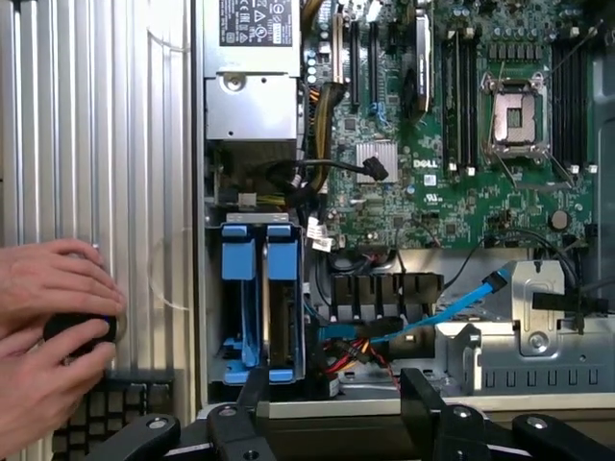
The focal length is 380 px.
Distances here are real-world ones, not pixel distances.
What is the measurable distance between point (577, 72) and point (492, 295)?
0.897 feet

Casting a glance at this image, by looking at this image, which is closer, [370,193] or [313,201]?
[313,201]

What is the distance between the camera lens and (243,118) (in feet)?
0.858

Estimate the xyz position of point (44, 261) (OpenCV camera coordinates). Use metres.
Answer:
(-0.254, 0.026, 0.363)

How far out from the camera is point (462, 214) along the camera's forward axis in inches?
16.43

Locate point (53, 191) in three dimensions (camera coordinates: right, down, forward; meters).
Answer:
(-0.288, -0.049, 0.425)

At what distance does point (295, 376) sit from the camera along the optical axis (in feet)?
0.903

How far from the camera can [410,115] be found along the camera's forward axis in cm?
36.5

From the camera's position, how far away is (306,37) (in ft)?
1.336

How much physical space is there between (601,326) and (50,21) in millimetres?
649

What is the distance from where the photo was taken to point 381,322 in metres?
0.269

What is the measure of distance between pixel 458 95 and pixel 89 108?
41.1 centimetres

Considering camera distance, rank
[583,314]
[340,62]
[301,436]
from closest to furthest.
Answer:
[301,436] → [583,314] → [340,62]

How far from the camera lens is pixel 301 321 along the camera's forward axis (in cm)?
28.3

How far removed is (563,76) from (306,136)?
299mm

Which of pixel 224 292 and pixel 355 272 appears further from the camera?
pixel 355 272

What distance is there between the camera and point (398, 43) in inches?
16.13

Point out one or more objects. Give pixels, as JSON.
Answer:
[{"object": "light blue cable", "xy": [461, 303]}]
